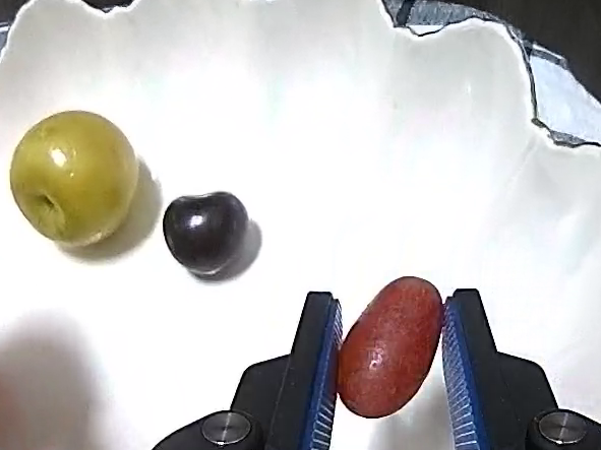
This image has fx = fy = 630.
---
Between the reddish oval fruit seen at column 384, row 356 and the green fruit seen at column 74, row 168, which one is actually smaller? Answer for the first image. the reddish oval fruit
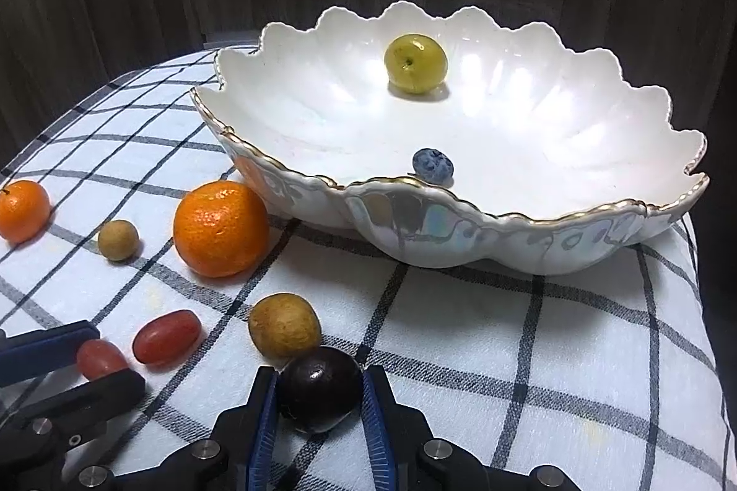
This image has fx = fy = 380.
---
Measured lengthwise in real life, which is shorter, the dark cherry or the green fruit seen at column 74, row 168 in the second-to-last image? the dark cherry
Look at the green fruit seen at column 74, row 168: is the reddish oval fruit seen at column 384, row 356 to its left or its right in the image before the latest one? right
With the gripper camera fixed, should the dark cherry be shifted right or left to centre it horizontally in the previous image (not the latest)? right
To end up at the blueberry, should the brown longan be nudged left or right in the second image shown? right
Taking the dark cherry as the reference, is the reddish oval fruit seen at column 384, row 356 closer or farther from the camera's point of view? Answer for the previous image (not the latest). closer
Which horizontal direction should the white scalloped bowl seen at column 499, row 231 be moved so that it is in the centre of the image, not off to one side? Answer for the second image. left
